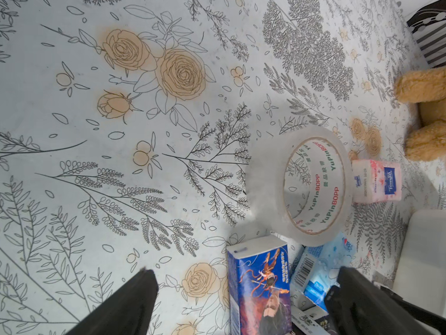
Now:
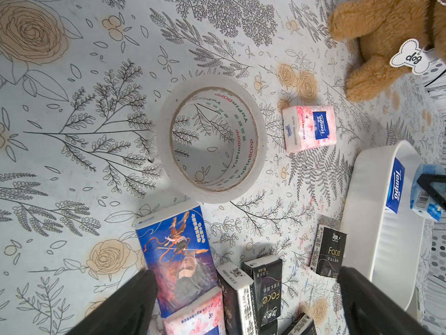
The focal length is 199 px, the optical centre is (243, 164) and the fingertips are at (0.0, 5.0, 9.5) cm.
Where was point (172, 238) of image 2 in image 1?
[264, 273]
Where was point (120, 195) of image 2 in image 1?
[217, 221]
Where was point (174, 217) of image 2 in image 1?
[268, 252]
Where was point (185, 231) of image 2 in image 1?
[274, 268]
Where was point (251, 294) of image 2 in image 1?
out of view
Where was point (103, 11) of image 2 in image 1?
[233, 62]
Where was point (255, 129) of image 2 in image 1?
[343, 178]
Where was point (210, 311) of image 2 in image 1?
out of view
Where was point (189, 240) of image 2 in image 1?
[276, 277]
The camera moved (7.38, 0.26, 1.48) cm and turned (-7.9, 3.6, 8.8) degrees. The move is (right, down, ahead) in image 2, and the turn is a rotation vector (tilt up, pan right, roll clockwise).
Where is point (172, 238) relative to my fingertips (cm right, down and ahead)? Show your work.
In image 1: (264, 273)
Lens distortion: small
Without the rotation = (264, 273) rotated by (7.9, -3.6, -8.8) degrees = (264, 236)
Shift in x = 264 - 172 = 92 px
Pixels from centre = 264 - 243 = 21 px
Depth = (focal length * move right - pixels from centre * move ahead) / shift = (199 * 7.38 - 21 * 1.48) / 92 = (1468.62 - 31.08) / 92 = 1437.54 / 92 = 15.6 cm
Right of the camera: about -5.6 cm
Down from the camera: about 5.4 cm
From the fingertips = (right, down, depth) - fingertips = (-5.6, 5.4, 15.6) - (0.0, 5.0, 9.5) = (-5.6, 0.4, 6.1) cm
Between the fingers? no
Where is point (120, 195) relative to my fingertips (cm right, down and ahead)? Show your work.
In image 1: (217, 221)
Lens distortion: small
Without the rotation = (217, 221) rotated by (7.9, -3.6, -8.8) degrees = (212, 197)
Shift in x = 212 - 120 = 92 px
Pixels from centre = 212 - 243 = -31 px
Depth = (focal length * move right - pixels from centre * move ahead) / shift = (199 * 7.38 - (-31) * 1.48) / 92 = (1468.62 - (-45.88)) / 92 = 1514.5 / 92 = 16.5 cm
Right of the camera: about -10.2 cm
Down from the camera: about 2.4 cm
From the fingertips = (right, down, depth) - fingertips = (-10.2, 2.4, 16.5) - (0.0, 5.0, 9.5) = (-10.2, -2.6, 7.0) cm
Between the fingers? no
